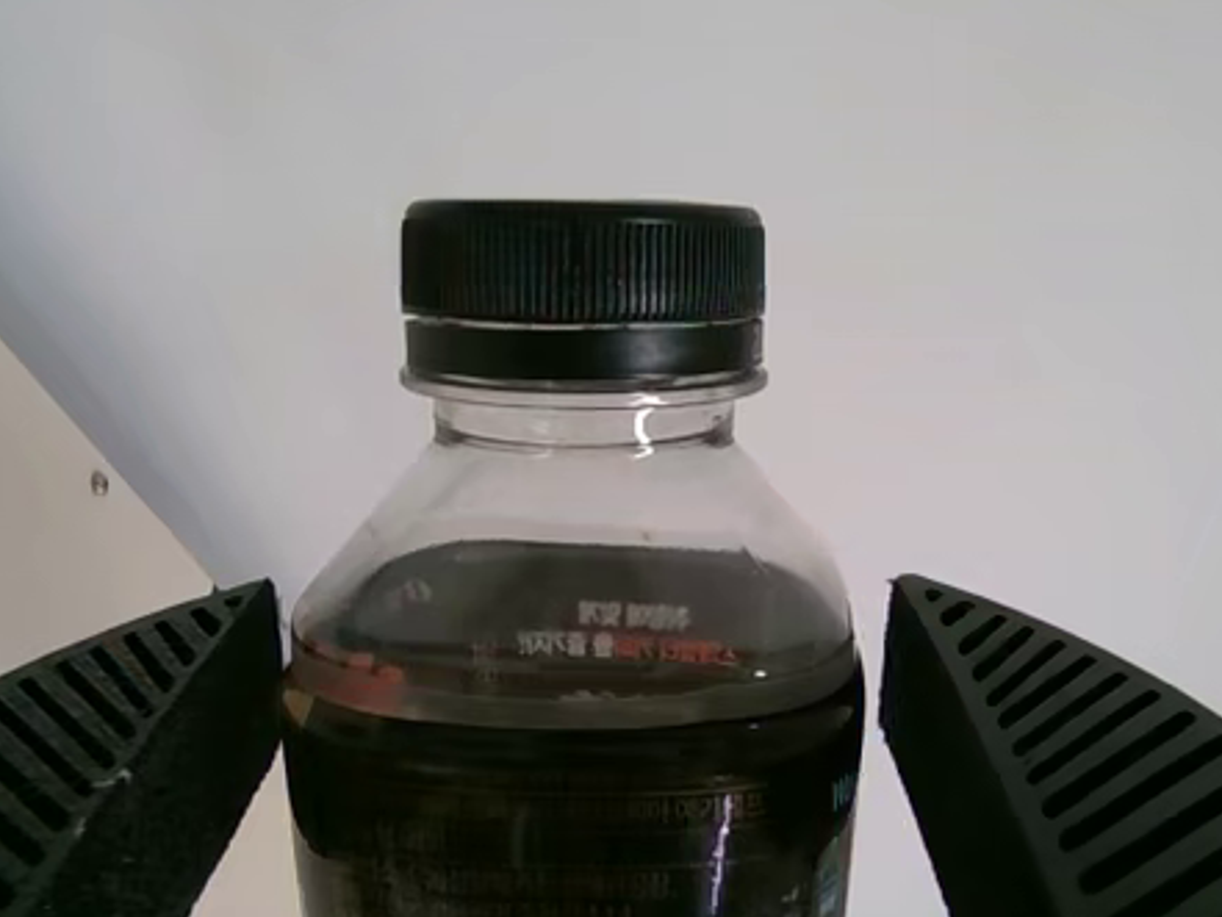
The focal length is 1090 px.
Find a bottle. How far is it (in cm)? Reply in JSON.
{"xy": [574, 680], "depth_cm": 9.8}
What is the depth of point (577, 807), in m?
0.096
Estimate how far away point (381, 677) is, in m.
0.101
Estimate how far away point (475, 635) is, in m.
0.101
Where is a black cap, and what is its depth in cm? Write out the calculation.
Pixel: (519, 292)
Opposite edges: (581, 380), (584, 203)
Apparent size = √((584 - 581)² + (380 - 203)²) = 177 px
Actual size ≈ 1.6 cm
Depth = focal length · actual size / apparent size = 1090 · 1.6 / 177 = 9.9 cm
